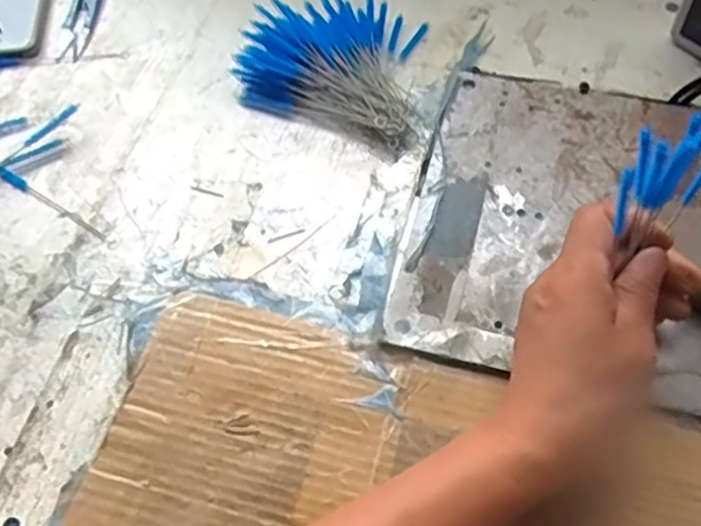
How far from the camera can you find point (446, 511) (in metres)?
0.31

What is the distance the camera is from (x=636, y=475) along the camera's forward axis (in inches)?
14.31

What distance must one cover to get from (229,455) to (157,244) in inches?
6.04

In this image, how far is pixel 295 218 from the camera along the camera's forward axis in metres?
0.48

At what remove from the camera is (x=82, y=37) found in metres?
0.58

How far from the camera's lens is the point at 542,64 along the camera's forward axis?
53.7 cm

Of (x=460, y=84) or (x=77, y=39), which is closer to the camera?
(x=460, y=84)

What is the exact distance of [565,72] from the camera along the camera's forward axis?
0.53 metres

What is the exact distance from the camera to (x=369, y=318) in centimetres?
42.8

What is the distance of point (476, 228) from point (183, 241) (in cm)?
19.2

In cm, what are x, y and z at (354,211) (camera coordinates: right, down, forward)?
(0.3, -3.5, 47.6)

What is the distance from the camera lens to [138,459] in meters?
0.39

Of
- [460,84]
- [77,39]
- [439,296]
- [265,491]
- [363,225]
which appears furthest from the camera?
[77,39]

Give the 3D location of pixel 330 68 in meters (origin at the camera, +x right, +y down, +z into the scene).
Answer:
(-0.015, -0.145, 0.522)

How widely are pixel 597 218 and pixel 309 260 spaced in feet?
0.61

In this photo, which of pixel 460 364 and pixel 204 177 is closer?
pixel 460 364

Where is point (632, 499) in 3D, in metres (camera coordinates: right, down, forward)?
(0.144, 0.121, 0.358)

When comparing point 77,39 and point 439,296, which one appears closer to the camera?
point 439,296

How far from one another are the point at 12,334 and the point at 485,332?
0.940 ft

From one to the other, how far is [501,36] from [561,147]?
0.13 metres

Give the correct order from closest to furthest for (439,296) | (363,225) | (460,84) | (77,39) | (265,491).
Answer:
(265,491) → (439,296) → (363,225) → (460,84) → (77,39)

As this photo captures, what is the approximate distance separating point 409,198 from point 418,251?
50mm

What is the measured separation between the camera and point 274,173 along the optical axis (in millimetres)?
496
